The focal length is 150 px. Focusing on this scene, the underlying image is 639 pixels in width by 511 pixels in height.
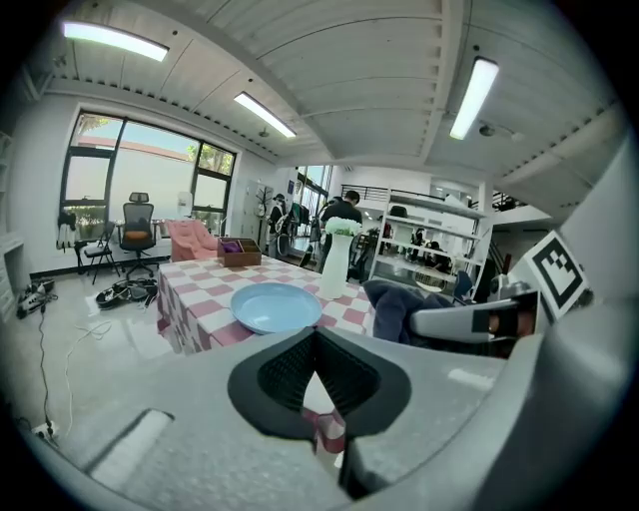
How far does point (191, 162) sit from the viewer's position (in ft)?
7.49

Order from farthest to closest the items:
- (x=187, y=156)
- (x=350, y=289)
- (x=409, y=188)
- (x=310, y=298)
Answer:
(x=409, y=188), (x=187, y=156), (x=350, y=289), (x=310, y=298)

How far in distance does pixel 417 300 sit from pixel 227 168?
4.24m

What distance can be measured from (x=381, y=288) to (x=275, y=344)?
0.12 metres

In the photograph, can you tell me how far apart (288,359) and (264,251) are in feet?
12.72

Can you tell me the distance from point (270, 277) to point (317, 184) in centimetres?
562.2

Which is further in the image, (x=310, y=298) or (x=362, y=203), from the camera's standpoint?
(x=362, y=203)

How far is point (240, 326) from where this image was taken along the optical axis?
0.31 metres

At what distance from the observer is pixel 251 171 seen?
11.119ft

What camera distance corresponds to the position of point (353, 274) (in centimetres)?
242.8

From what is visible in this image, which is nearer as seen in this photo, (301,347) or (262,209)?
(301,347)

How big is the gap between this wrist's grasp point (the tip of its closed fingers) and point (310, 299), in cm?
36.3

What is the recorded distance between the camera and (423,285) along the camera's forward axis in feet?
6.66

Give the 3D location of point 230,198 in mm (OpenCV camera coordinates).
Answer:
(-2042, -1323, 3237)

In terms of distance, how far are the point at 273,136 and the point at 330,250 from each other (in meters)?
3.60

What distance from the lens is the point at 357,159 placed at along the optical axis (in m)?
2.97

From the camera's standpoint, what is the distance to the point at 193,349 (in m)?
0.37

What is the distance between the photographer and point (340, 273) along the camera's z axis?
0.54 meters

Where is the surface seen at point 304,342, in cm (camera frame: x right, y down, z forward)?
(-0.7, 5.6, 8.5)

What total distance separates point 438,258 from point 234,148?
17.126 ft

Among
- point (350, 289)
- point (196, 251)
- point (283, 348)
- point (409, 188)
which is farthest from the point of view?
point (409, 188)

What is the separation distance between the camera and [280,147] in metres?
3.34

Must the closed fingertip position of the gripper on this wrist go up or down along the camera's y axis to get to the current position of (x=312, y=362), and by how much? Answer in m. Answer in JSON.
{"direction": "down", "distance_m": 0.025}

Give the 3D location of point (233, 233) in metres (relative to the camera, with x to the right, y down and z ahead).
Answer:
(-1.895, -0.463, 3.226)

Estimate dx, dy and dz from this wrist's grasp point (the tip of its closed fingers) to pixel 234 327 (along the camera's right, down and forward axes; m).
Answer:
(-0.193, 0.118, 0.191)

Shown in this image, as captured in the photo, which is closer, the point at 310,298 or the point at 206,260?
the point at 310,298

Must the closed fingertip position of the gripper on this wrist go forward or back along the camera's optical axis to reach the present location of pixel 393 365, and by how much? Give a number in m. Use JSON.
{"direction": "back", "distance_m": 0.057}
